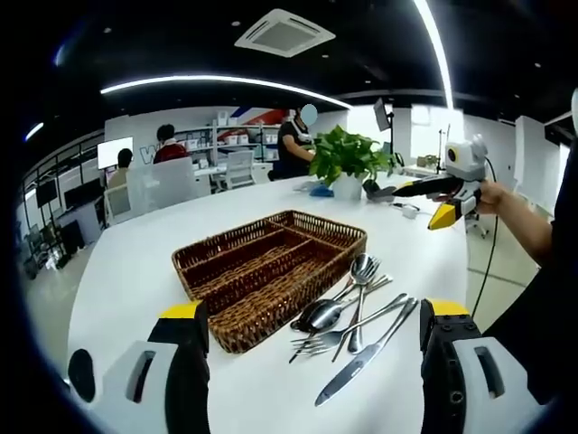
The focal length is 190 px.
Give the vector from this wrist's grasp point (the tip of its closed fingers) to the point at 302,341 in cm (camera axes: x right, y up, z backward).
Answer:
(-0.3, -10.6, -9.2)

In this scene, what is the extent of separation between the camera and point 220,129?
11.624 ft

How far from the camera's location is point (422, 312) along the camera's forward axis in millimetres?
88

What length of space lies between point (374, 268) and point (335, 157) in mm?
509

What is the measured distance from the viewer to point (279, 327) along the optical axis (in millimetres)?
235

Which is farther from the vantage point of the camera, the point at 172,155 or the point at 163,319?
the point at 172,155

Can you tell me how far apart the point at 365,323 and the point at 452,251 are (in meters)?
0.35

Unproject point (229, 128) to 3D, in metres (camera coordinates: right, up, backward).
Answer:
(-1.694, 2.070, -3.633)

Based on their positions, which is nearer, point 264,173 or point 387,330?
point 387,330

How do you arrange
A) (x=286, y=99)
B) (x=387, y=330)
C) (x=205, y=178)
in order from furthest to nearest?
(x=286, y=99) > (x=205, y=178) > (x=387, y=330)

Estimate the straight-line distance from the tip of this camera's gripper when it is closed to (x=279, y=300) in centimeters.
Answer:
11.5

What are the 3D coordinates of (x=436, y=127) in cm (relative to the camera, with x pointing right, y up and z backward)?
(312.7, 225.6, -336.7)

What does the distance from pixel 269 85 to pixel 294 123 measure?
109.02 inches

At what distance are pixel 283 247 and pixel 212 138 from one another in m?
4.06

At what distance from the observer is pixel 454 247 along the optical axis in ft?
1.36

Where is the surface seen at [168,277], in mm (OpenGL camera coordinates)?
(-298, -119, -321)

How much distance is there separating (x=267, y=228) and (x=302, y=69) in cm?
381.6

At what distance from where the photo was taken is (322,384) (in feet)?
0.51

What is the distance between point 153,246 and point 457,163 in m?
0.76

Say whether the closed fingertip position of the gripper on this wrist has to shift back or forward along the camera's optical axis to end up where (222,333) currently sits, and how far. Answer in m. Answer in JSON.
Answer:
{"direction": "forward", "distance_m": 0.045}

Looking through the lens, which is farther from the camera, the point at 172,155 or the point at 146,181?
the point at 172,155

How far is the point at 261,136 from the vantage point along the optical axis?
12.989ft

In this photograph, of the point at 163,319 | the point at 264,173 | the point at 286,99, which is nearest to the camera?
the point at 163,319

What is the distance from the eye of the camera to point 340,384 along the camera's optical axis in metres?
0.15

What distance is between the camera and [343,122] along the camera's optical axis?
15.804ft

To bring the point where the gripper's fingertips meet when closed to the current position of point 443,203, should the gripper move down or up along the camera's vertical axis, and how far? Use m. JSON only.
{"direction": "up", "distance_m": 0.078}

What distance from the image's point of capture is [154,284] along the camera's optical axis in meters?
0.29
